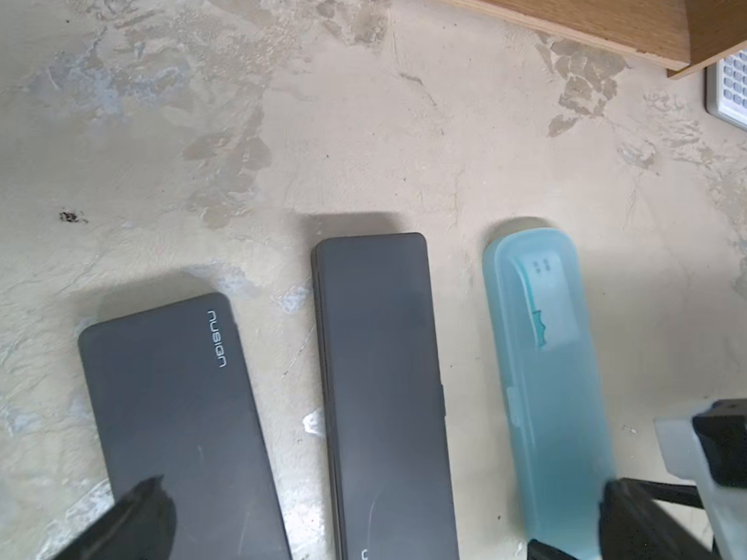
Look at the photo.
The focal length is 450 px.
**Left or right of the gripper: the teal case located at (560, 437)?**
right

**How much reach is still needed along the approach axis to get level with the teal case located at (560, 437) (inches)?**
6.1 in

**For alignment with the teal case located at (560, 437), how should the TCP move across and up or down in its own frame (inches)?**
right 4.5 in and down 6.1 in

